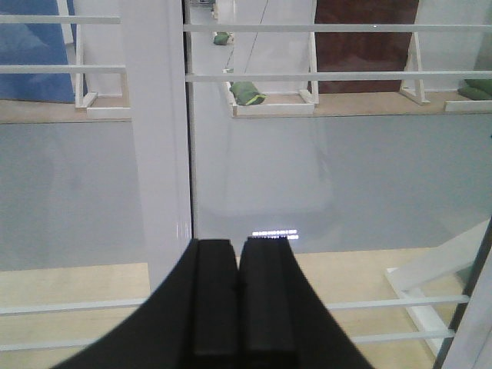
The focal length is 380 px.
### Looking at the picture, what's the actual width of the green bag located at (247, 95)? Give it in centimeters.
About 4.5 centimetres.

### How far does the green bag located at (247, 95) lie from the point of view of this shot? Give it in centimeters.
About 54.8 centimetres.

